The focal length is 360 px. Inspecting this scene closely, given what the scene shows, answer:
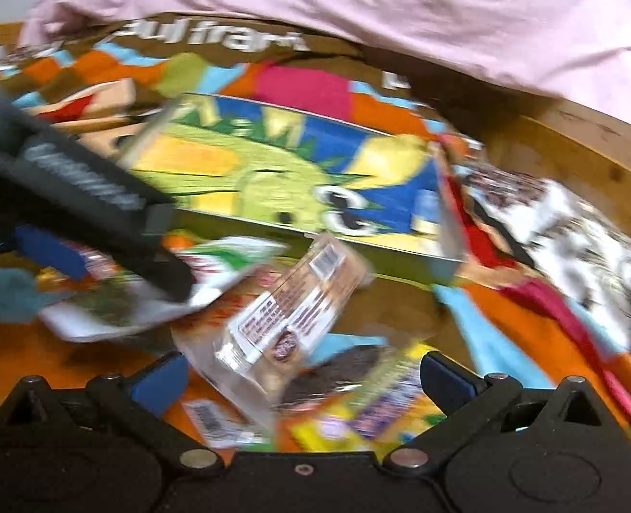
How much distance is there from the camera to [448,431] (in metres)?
0.063

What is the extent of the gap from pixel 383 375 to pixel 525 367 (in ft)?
0.357

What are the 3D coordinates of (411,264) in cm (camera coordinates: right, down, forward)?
(8.1, 0.7, 29.6)

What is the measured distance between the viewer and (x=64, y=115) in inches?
12.78

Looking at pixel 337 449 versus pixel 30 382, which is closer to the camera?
pixel 30 382

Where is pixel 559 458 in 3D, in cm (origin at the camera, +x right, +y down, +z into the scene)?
(4.5, 3.6, 4.6)

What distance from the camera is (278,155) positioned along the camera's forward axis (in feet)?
1.388

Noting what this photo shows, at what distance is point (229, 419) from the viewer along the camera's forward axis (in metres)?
0.148

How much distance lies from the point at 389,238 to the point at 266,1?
21.23 inches

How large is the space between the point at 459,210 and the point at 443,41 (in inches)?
14.35

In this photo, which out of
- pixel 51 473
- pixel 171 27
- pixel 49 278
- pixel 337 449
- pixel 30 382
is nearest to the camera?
pixel 51 473

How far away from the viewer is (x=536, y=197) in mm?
399

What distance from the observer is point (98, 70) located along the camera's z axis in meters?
0.393

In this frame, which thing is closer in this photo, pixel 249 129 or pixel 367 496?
pixel 367 496

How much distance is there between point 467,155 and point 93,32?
846 millimetres

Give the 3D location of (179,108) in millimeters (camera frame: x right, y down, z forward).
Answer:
(-182, -201, 432)

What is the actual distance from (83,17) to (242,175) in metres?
0.674

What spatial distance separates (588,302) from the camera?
0.242 m

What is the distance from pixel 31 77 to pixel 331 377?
1.759ft

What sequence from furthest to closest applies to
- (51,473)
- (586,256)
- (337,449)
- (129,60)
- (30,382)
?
(129,60)
(586,256)
(337,449)
(30,382)
(51,473)

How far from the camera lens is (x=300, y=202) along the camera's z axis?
36.4 centimetres

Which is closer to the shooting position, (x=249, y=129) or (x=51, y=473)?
(x=51, y=473)

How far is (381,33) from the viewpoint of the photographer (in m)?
0.546
